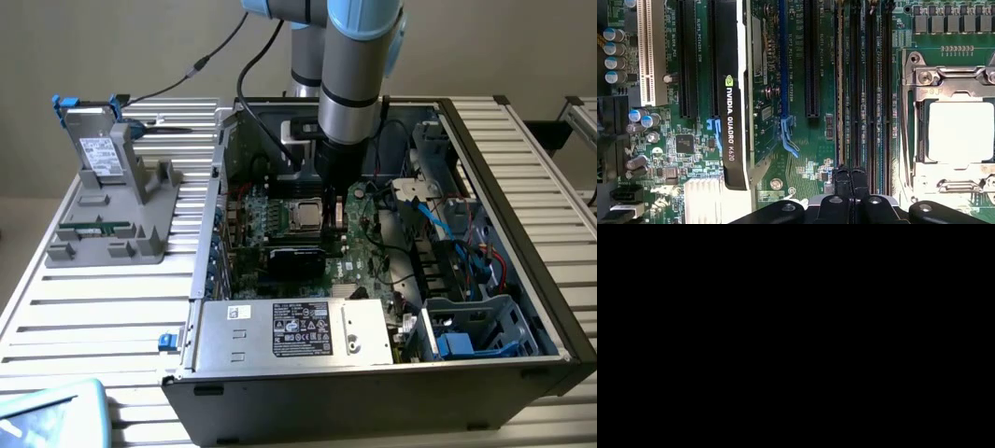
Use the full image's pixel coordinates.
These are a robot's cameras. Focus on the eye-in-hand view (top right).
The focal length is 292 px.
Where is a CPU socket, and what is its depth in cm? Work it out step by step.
Pixel: (962, 129)
Endpoints: (959, 67), (961, 193)
Apparent size = sqrt((961 - 959)^2 + (193 - 67)^2) = 126 px
Physical size ≈ 8.4 cm
Distance from the camera = focal length * physical size / apparent size = 292 * 8.4 / 126 = 19.5 cm
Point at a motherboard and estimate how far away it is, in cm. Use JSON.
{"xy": [811, 159], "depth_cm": 19.7}
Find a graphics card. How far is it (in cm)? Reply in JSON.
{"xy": [733, 115], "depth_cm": 12.4}
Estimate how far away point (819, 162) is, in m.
0.197
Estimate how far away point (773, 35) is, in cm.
16.2
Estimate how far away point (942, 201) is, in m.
0.196
